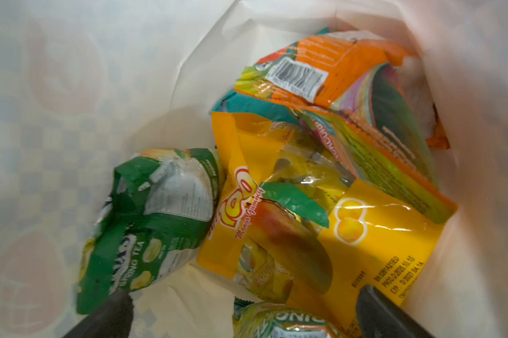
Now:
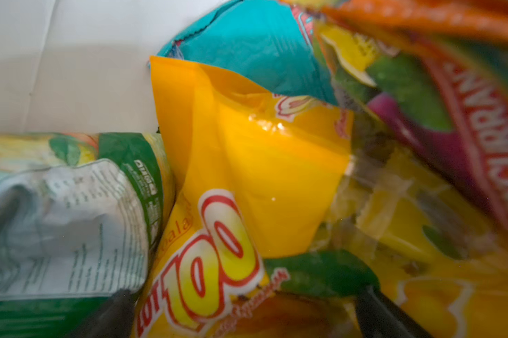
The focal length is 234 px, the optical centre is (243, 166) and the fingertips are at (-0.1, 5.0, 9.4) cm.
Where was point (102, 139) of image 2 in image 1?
[191, 150]
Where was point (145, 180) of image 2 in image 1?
[210, 168]
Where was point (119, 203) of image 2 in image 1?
[200, 175]
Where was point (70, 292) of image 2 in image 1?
[181, 214]
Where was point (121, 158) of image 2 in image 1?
[200, 158]
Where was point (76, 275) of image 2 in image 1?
[183, 208]
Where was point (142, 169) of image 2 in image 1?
[209, 163]
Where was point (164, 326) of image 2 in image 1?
[220, 227]
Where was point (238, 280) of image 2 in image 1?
[246, 197]
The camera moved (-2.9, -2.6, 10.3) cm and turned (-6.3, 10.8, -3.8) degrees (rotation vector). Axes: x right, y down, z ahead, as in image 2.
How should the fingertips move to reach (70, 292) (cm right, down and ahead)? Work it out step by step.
In image 1: (181, 214)
Lens distortion: small
Corrected for the turn = (181, 214) rotated by (6.3, -10.8, 3.8) degrees = (130, 184)
Disparity in y = 184 - 292 = -108 px
Pixels from centre = 184 - 166 = 18 px
Depth = (focal length · move down - pixels from centre · move ahead) / disparity = (234 · (-2.6) - 18 · 10.3) / (-108) = (-608.4 - 185.4) / (-108) = -793.8 / (-108) = 7.3 cm
Right of the camera ≈ -5.4 cm
Down from the camera ≈ 3.7 cm
From the fingertips = (right, down, depth) - fingertips = (-5.4, 3.7, 7.3) - (-0.1, 5.0, 9.4) = (-5.3, -1.3, -2.1) cm
Would closing now pinch that exact spot? no
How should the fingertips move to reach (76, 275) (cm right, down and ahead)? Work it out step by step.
In image 1: (183, 208)
Lens distortion: small
Corrected for the turn = (183, 208) rotated by (6.3, -10.8, 3.8) degrees = (132, 178)
Disparity in y = 178 - 275 = -97 px
Pixels from centre = 178 - 166 = 12 px
Depth = (focal length · move down - pixels from centre · move ahead) / disparity = (234 · (-2.6) - 12 · 10.3) / (-97) = (-608.4 - 123.6) / (-97) = -732 / (-97) = 7.5 cm
Right of the camera ≈ -5.4 cm
Down from the camera ≈ 3.3 cm
From the fingertips = (right, down, depth) - fingertips = (-5.4, 3.3, 7.5) - (-0.1, 5.0, 9.4) = (-5.3, -1.7, -1.9) cm
Would closing now pinch that exact spot? no
